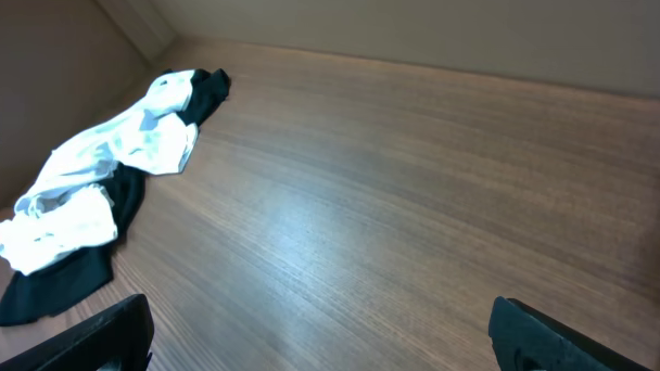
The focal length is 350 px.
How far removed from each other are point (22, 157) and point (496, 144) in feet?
3.176

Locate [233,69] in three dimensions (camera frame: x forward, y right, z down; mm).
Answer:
(758, -207, -250)

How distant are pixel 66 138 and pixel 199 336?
2.287ft

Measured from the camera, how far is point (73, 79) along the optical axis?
829 mm

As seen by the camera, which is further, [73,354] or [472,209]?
[472,209]

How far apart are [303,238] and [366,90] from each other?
10.63 inches

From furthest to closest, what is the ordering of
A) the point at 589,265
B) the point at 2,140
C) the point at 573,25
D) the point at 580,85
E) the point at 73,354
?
1. the point at 2,140
2. the point at 580,85
3. the point at 573,25
4. the point at 589,265
5. the point at 73,354

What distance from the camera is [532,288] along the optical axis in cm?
34.2

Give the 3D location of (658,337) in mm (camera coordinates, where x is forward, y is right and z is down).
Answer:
(292, 273, 127)

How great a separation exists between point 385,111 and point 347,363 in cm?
35.2

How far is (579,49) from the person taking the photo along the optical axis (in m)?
0.403

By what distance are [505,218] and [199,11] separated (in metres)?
0.781

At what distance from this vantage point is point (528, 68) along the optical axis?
463 millimetres

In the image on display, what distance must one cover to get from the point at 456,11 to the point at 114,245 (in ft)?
2.049

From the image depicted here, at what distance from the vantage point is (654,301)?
30.5cm

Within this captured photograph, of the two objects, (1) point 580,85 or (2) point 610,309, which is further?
(1) point 580,85

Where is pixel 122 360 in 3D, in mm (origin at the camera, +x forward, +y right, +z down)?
(81, -48, 41)

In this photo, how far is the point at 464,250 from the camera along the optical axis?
38.4 cm

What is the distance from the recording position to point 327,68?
645 millimetres

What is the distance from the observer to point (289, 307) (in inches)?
16.40

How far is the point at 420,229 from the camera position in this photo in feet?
1.361

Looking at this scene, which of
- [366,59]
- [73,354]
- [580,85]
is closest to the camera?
[73,354]

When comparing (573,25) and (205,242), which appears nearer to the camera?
(573,25)
